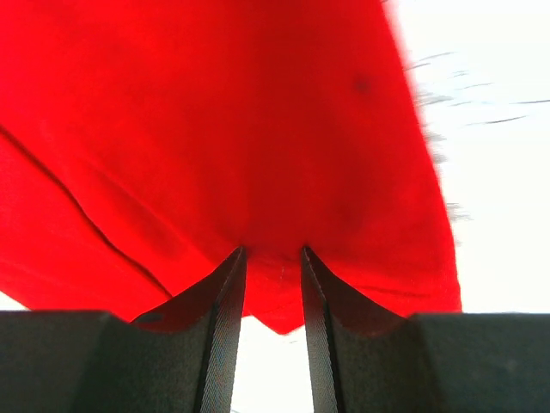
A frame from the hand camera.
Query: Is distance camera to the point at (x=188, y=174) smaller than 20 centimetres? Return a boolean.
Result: True
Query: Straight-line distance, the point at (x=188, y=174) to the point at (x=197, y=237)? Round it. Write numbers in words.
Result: Three centimetres.
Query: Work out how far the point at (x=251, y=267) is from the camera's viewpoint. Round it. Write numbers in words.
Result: Fifteen centimetres.
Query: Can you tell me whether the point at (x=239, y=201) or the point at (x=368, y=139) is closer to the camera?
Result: The point at (x=368, y=139).
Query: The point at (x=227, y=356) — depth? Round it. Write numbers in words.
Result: Nine centimetres.
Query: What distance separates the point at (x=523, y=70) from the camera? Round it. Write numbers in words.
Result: Nine centimetres.
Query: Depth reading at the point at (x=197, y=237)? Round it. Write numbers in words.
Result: Fifteen centimetres.
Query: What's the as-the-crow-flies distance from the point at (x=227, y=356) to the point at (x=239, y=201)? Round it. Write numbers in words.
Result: Six centimetres.
